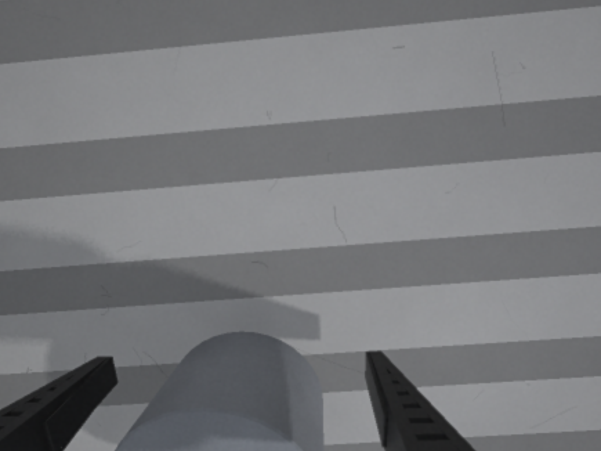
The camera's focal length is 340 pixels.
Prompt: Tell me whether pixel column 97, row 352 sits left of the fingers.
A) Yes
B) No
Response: A

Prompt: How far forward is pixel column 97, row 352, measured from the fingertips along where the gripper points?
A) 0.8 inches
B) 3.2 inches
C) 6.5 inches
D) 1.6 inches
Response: A

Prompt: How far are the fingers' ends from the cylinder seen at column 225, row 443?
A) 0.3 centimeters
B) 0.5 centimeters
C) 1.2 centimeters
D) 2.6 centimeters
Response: D

